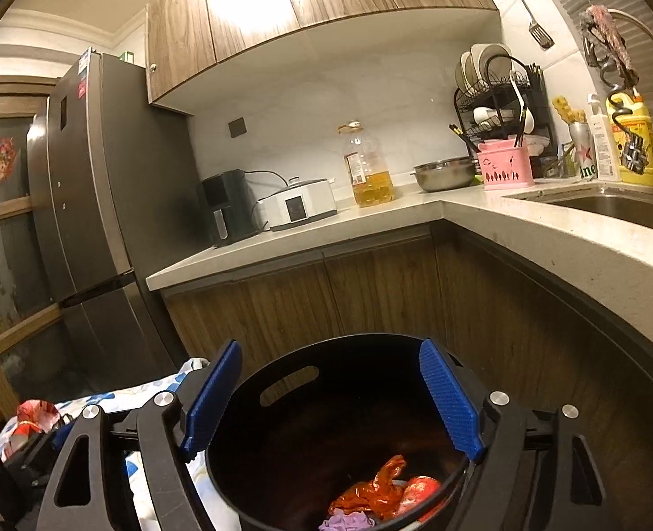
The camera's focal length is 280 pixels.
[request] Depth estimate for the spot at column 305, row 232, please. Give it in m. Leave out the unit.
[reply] 0.72
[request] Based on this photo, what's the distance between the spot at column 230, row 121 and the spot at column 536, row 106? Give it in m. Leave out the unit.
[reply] 1.35
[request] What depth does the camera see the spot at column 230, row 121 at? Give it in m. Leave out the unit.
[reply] 1.20
